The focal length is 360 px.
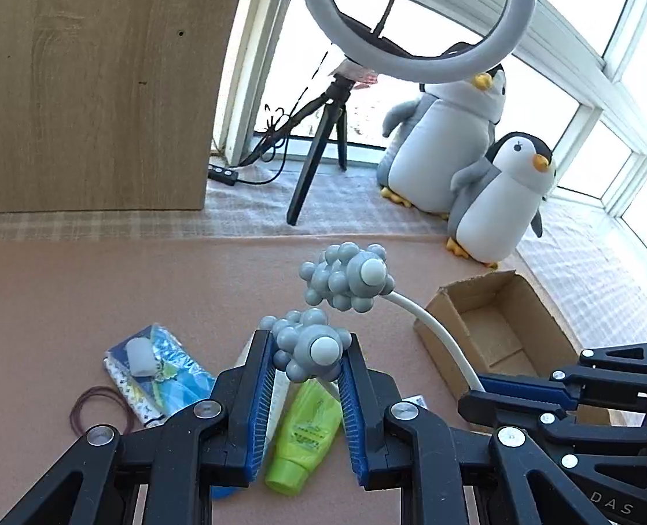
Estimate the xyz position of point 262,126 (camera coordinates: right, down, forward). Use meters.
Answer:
(-0.084, -0.189, 0.467)

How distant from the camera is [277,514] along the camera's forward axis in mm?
215

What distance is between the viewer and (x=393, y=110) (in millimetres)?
527

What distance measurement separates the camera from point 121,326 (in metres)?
0.276

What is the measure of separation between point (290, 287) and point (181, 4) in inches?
12.53

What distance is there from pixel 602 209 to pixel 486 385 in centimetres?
163.3

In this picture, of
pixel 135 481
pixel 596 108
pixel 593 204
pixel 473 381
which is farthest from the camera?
pixel 593 204

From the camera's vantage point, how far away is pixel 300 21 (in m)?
0.422

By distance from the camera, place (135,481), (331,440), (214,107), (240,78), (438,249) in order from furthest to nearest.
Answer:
(438,249) > (240,78) > (214,107) > (331,440) > (135,481)

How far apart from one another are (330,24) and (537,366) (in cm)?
49.6

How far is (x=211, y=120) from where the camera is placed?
1.152 ft

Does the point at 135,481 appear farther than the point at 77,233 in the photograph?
No

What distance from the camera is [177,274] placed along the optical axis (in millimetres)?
338

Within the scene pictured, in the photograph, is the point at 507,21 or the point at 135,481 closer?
the point at 135,481

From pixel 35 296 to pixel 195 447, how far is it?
311 millimetres

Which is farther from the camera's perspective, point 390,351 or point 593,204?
point 593,204

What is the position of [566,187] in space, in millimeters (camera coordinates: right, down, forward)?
(894, -261, 1060)

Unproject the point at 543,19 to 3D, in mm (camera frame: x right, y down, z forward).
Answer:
(421, -444, 452)

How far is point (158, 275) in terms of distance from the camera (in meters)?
0.328

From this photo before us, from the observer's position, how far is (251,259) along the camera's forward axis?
385 mm

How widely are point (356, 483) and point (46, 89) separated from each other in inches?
18.50

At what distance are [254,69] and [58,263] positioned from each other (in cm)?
32.8

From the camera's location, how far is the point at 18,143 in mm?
262
